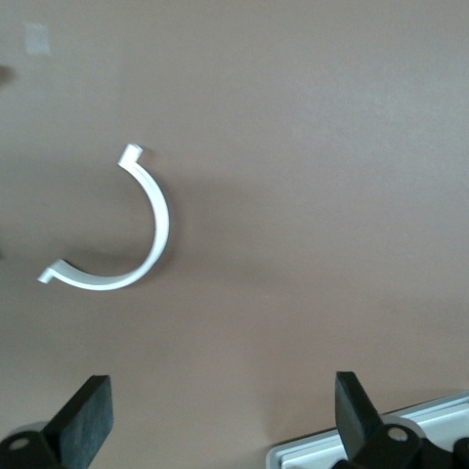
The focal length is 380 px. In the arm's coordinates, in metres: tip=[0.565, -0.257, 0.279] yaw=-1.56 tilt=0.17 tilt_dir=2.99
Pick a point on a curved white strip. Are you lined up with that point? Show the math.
Curved white strip: pixel (61, 269)
Going straight down, the gripper lands at: (246, 231)
Offset right in the image ≈ -0.216 m
Offset up in the image ≈ -0.040 m
Image right, in the arm's axes = (cos(yaw), sin(yaw)) = (cos(-1.56), sin(-1.56)) = (0.011, -1.000)
Image up, in the arm's axes = (-sin(yaw), cos(yaw)) = (1.000, 0.011)
Move = offset right × image right + offset up × image up = -0.216 × (0.011, -1.000) + (-0.040) × (1.000, 0.011) = (-0.042, 0.216) m
New position = tip + move = (0.565, -0.257) + (-0.042, 0.216) = (0.523, -0.041) m
Distance to move = √((-0.042)² + 0.216²) = 0.220 m
Lined up (within 0.02 m)? 0.220 ≥ 0.02, so no
